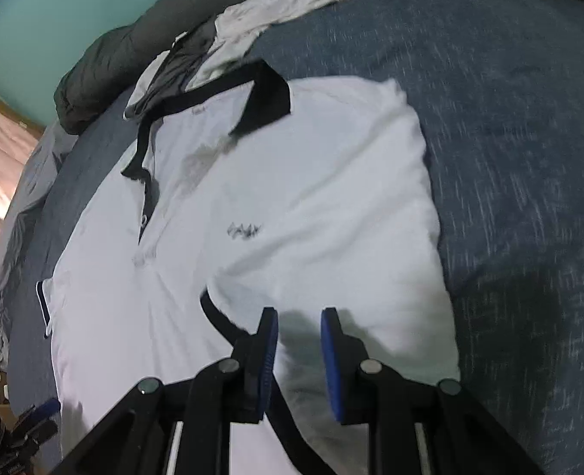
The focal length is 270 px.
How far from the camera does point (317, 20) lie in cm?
31.9

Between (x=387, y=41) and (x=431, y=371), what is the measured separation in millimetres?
309

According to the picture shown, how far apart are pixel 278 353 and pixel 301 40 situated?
0.375 m

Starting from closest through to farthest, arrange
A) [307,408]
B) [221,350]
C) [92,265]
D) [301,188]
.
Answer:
[307,408]
[221,350]
[301,188]
[92,265]

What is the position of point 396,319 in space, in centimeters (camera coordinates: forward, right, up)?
(10.8, 4.7, -3.6)

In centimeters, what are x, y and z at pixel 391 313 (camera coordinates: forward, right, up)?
(11.0, 4.5, -3.4)

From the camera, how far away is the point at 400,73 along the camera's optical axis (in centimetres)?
19.2

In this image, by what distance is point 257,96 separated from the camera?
23.3cm

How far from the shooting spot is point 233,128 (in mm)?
231

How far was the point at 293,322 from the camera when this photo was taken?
0.128 meters

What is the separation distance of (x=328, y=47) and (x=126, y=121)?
1.590 ft

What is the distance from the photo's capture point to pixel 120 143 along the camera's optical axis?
1.409ft

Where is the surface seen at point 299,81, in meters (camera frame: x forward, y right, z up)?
(0.232, 0.006, 0.154)

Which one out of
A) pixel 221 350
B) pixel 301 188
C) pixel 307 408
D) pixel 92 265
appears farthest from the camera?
pixel 92 265

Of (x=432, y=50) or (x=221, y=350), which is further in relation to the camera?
(x=432, y=50)

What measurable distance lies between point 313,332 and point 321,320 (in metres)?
0.011

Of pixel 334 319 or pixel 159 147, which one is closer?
pixel 334 319

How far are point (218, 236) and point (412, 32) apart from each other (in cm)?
30.4

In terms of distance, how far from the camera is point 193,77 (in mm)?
361

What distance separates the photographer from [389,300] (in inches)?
4.44

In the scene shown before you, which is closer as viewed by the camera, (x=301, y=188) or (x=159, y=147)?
(x=301, y=188)

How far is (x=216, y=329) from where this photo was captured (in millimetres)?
156

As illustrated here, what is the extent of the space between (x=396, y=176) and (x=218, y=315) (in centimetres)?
12.8
